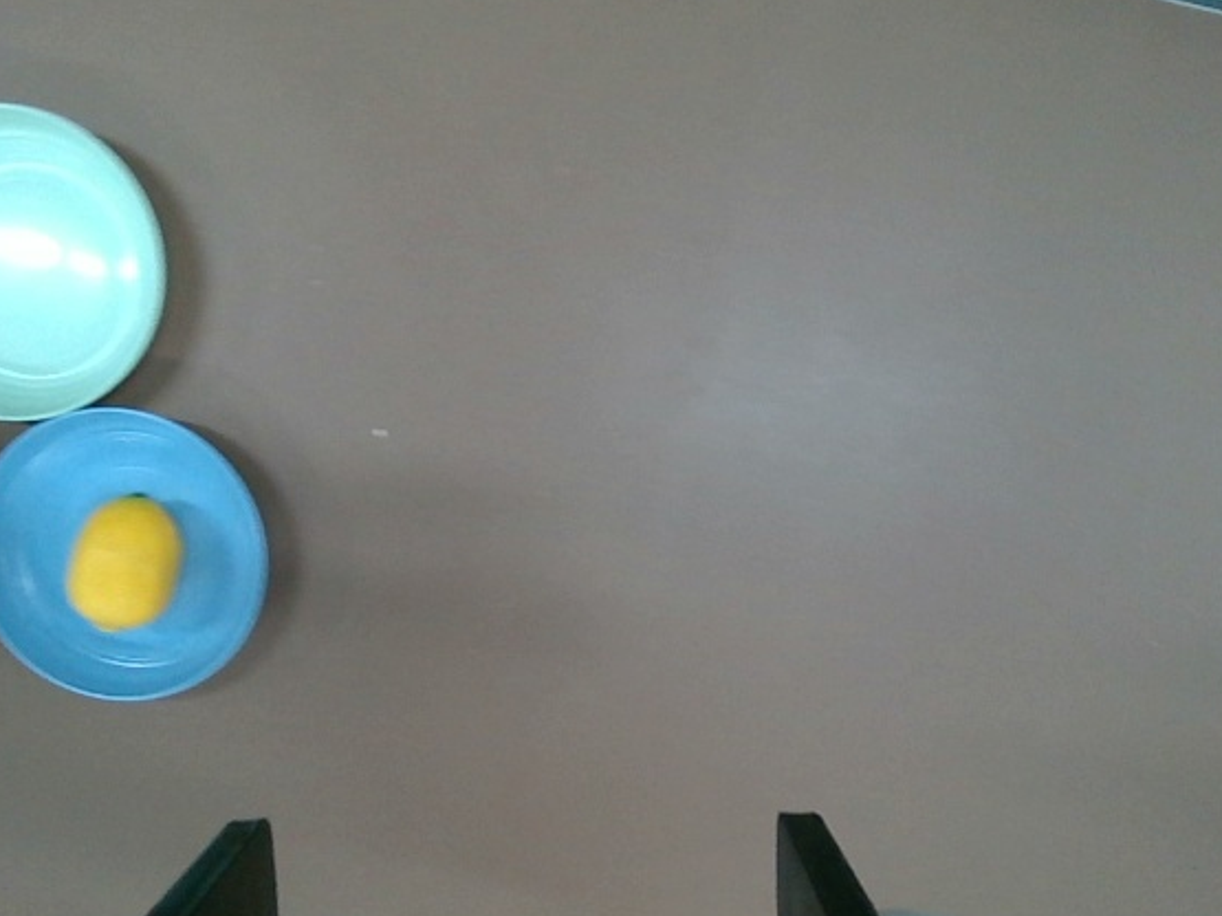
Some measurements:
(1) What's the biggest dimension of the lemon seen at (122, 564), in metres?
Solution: 0.089
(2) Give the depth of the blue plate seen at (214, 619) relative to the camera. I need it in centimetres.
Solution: 58.3
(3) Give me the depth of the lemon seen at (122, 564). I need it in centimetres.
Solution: 53.1
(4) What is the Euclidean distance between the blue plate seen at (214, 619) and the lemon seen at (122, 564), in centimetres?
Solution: 7.5
